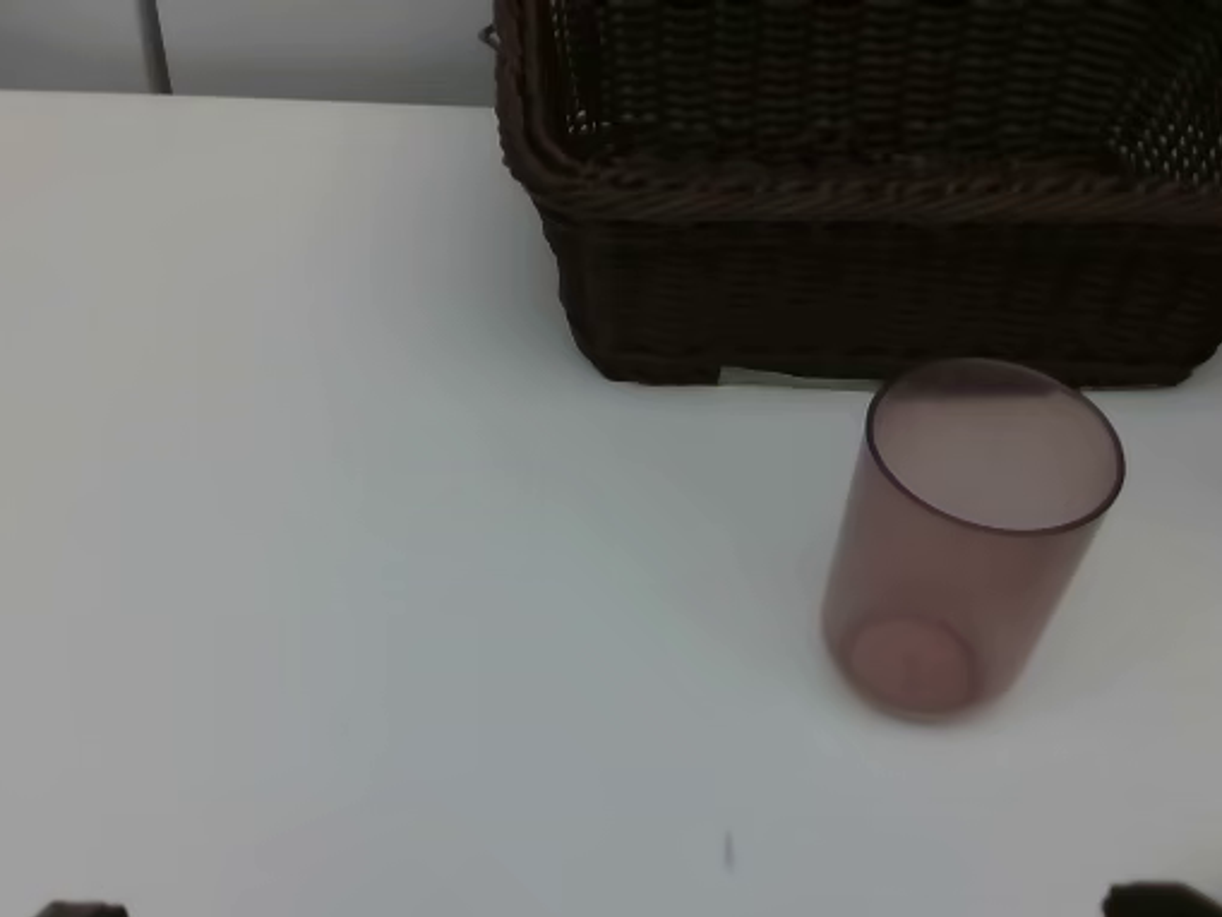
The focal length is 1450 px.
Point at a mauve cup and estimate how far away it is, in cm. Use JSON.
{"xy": [971, 538], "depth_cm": 37.6}
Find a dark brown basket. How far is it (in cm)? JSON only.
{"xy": [875, 193], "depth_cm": 45.7}
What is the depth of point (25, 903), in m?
0.39
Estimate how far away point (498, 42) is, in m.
0.51
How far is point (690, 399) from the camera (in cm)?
53.6
